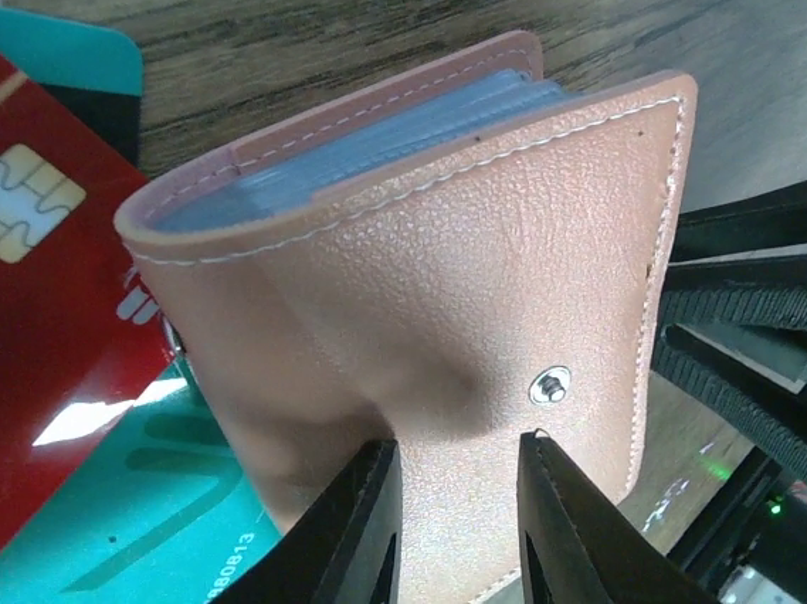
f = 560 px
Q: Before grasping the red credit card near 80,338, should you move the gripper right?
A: nope
